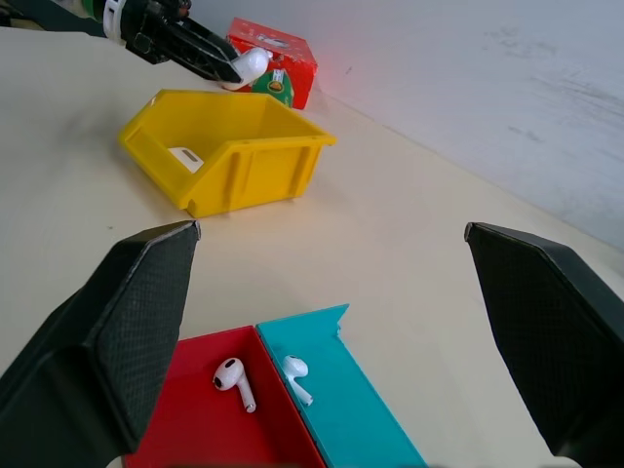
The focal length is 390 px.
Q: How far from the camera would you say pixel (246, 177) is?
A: About 36.2 cm.
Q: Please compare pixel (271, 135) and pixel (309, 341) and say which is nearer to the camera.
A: Pixel (309, 341).
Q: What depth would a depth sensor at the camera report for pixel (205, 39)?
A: About 35.6 cm.
